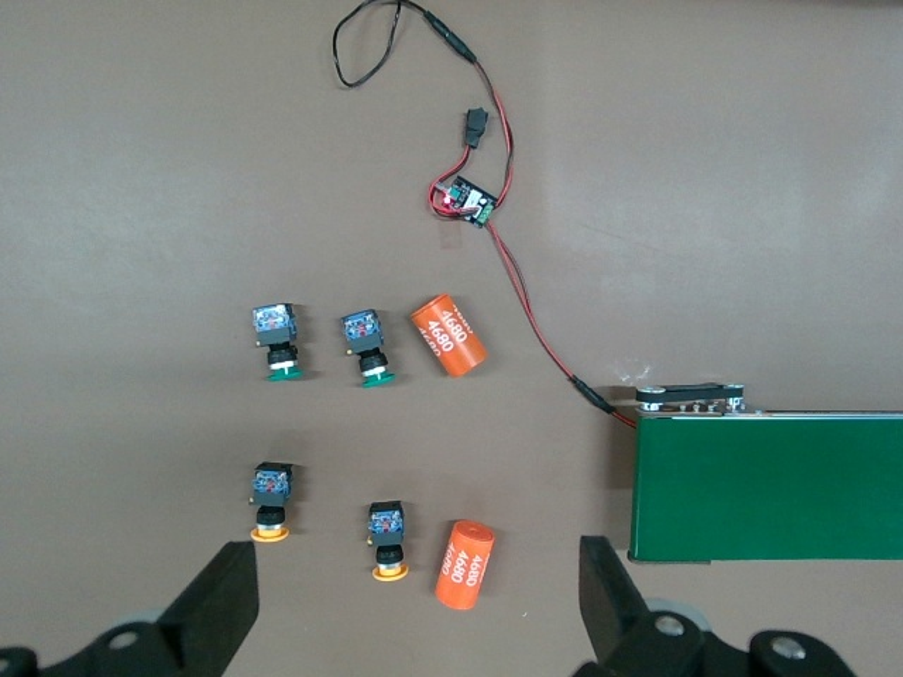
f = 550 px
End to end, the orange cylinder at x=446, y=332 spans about 78 mm.
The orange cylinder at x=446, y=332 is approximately 46 mm in width.
